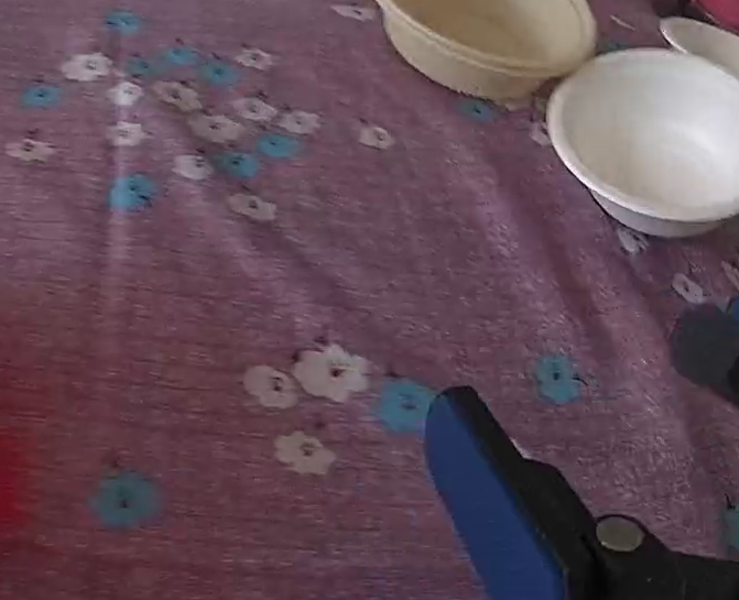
The spot at pixel [40, 139] from the spot at pixel [554, 47], distance? Answer in mm. Digits only.
Answer: 309
The spot at pixel [249, 148] closer than 700 millimeters to the lens? Yes or no?
Answer: Yes
Along the viewing direction, how far away is the spot at pixel [71, 505]? Answer in mm. Digits only.
Answer: 197
Camera-to-spot at pixel [121, 413] range? Answer in mm. Digits only.
Answer: 224
How far does the camera sit from the spot at pixel [645, 217]? Answer in mm. Digits only.
Answer: 321
How far off is the spot at pixel [71, 505] from the spot at pixel [249, 148]? Answer in mm. Digits only.
Answer: 194
Which is farther away in this picture, the spot at pixel [405, 95] or the spot at pixel [40, 139]?
Answer: spot at pixel [405, 95]
